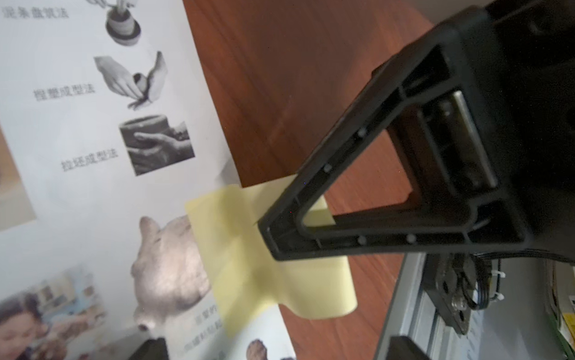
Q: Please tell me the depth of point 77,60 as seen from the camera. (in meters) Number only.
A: 0.087
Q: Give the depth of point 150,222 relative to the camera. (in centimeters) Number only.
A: 9.8
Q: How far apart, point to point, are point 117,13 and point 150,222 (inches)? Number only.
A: 2.5
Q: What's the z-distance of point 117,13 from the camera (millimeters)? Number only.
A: 95
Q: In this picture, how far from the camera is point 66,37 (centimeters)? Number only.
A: 8.5
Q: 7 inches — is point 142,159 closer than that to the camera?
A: yes
